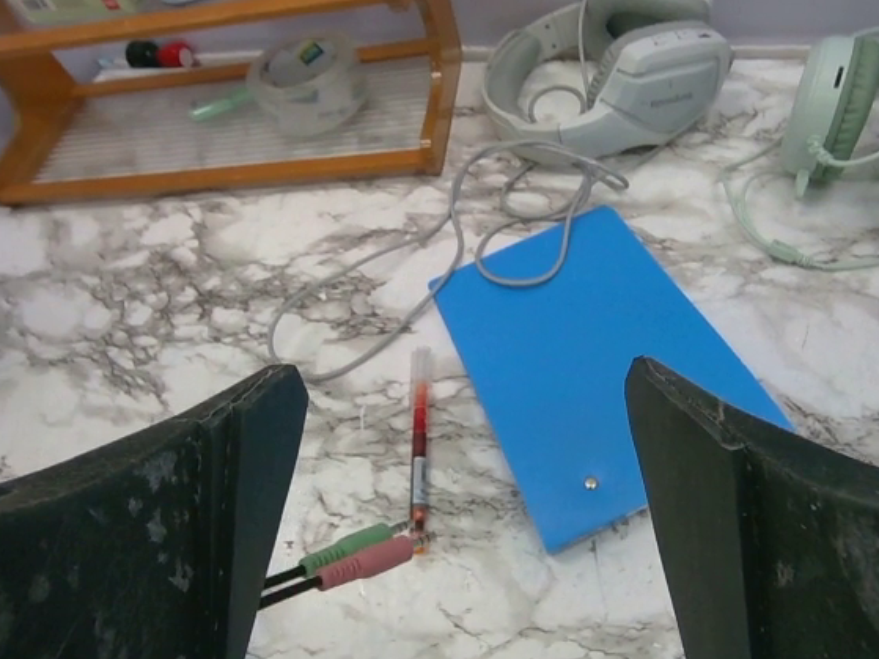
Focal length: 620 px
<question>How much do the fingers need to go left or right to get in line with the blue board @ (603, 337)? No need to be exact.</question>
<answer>right by 0.09 m</answer>
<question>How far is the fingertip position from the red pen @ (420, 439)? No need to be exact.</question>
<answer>0.28 m</answer>
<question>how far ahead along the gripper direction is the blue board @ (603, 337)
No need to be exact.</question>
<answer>0.17 m</answer>
